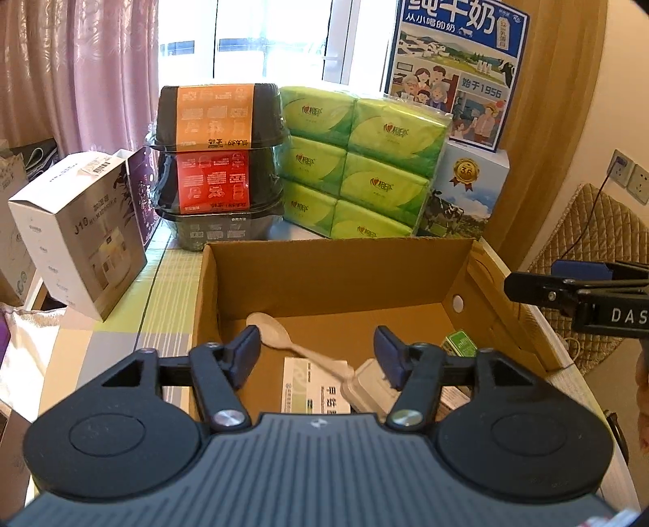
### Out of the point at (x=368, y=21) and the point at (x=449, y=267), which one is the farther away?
the point at (x=368, y=21)

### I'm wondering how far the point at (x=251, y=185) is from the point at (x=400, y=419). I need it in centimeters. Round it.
approx. 39 centimetres

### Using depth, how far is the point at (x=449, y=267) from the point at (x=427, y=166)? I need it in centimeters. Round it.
approx. 14 centimetres

